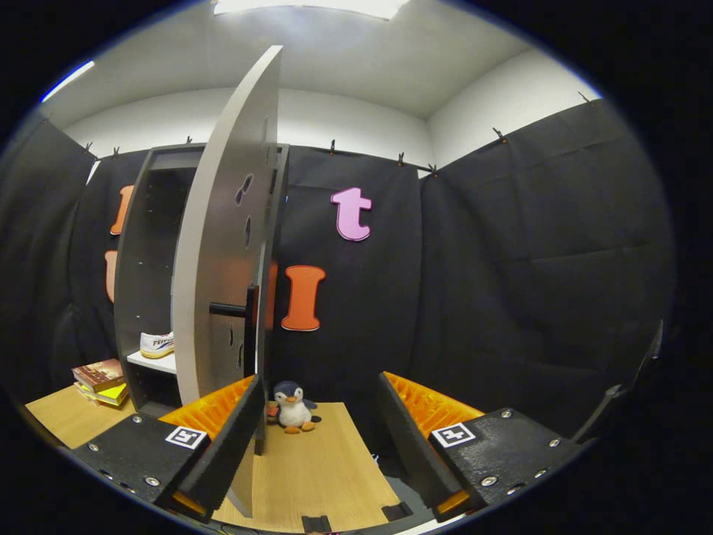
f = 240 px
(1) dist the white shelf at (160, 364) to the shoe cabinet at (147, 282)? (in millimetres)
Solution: 273 mm.
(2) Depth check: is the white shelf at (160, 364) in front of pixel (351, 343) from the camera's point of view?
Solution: Yes.
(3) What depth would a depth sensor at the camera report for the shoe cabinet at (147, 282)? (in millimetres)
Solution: 491 mm.
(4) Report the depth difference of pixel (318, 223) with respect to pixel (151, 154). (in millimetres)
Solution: 564 mm.
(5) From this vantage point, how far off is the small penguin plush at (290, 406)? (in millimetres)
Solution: 603 mm.
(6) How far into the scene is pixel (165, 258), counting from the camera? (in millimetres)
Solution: 590 mm.
